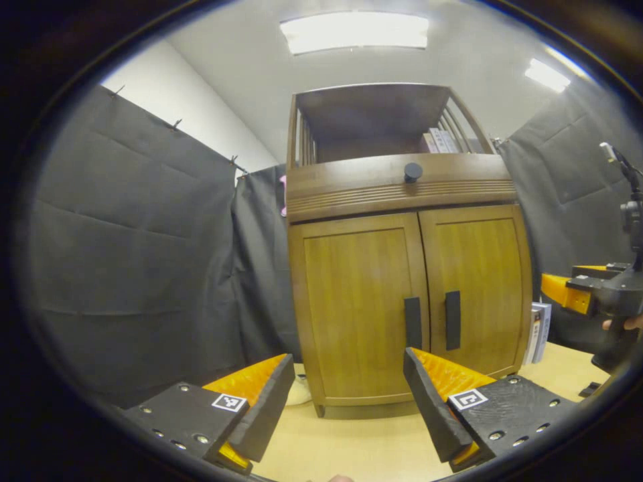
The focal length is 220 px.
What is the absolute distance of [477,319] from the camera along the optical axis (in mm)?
313

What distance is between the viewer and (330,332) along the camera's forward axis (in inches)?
14.25

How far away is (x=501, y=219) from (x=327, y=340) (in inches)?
17.70

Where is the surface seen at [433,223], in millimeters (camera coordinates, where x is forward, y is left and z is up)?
(352, -203, 36)

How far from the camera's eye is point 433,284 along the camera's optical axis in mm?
340

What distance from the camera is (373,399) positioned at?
324 mm

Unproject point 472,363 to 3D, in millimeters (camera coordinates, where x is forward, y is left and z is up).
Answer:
(296, -311, -295)

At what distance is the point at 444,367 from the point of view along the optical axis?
8.6cm

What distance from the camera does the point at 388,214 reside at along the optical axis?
37.3 cm

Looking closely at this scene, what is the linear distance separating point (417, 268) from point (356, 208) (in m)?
0.166

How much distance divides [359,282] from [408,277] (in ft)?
0.290

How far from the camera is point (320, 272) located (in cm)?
37.9

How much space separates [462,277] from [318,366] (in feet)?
1.119

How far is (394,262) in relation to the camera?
36.0 centimetres

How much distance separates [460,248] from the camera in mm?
339

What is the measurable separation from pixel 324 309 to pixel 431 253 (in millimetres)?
226

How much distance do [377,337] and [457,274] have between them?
20.1cm

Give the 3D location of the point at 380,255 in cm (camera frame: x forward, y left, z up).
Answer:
(36.6, -10.3, -2.9)
